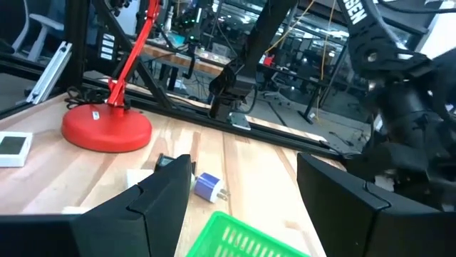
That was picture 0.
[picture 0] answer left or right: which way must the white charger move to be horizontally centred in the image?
Right.
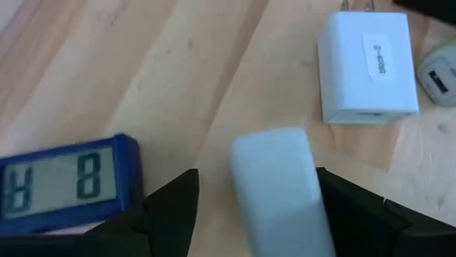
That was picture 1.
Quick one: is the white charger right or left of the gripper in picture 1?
Right.
